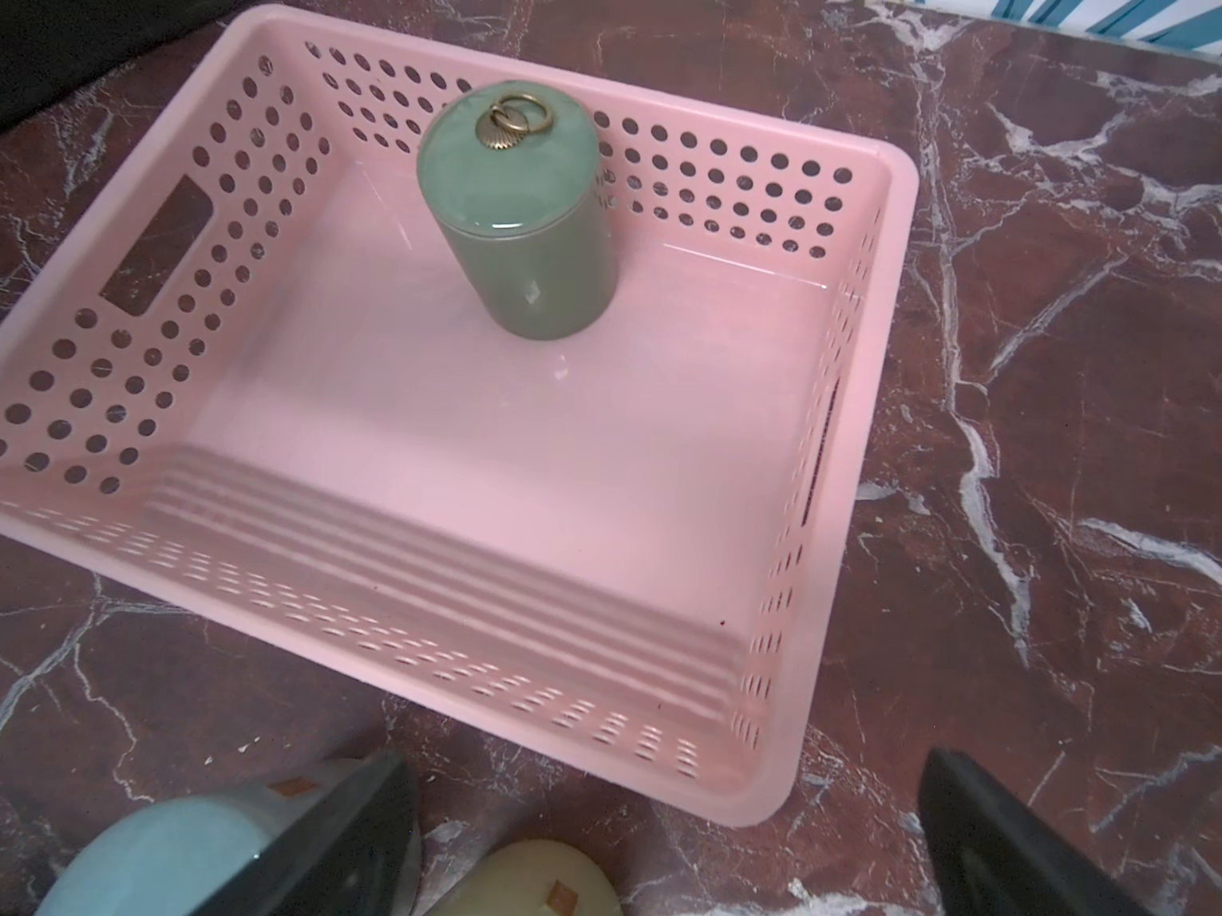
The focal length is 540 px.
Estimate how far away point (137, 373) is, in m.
0.259
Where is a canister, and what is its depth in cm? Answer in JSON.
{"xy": [523, 225], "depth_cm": 22.5}
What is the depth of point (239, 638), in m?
0.260
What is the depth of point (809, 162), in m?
0.254
